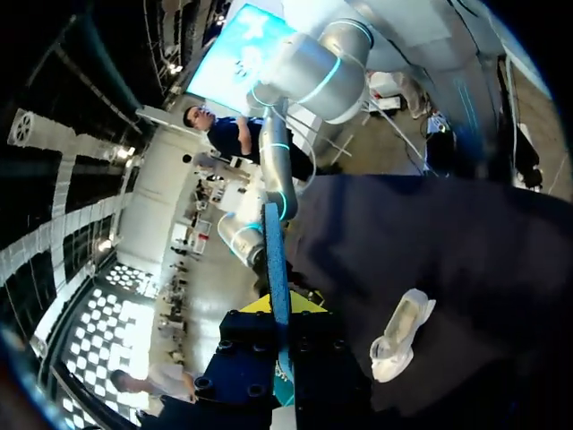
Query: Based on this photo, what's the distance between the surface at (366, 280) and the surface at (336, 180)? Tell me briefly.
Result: About 19.6 in.
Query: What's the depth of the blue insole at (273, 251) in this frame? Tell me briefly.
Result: The camera is 3.7 in from the blue insole at (273, 251).
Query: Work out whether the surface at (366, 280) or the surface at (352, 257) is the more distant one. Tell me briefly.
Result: I'd go with the surface at (352, 257).
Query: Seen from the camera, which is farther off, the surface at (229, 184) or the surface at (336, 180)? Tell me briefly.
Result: the surface at (229, 184)
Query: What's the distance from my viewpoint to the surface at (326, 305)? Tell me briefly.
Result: Looks like 26.4 in.
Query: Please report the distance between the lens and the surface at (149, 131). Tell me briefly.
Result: Approximately 213.6 in.
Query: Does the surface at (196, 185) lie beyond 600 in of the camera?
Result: No.
